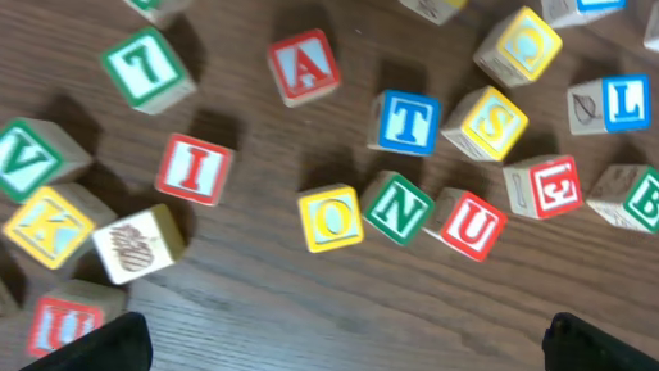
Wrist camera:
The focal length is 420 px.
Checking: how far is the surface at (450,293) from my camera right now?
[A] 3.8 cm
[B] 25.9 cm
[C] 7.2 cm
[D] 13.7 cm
B
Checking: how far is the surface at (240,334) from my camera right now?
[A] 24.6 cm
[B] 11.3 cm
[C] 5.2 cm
A
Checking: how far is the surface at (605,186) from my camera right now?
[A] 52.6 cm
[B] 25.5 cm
B
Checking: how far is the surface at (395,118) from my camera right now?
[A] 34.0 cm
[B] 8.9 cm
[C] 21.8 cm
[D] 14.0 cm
C
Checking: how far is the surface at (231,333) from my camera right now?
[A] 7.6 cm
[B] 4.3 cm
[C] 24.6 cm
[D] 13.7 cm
C
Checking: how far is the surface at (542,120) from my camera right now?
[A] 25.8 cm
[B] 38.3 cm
A
